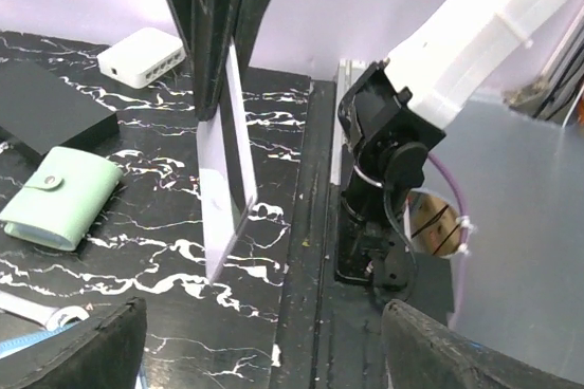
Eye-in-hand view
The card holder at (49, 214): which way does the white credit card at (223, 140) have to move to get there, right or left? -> left
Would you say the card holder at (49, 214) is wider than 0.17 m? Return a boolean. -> false
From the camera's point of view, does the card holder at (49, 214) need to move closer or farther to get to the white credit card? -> closer
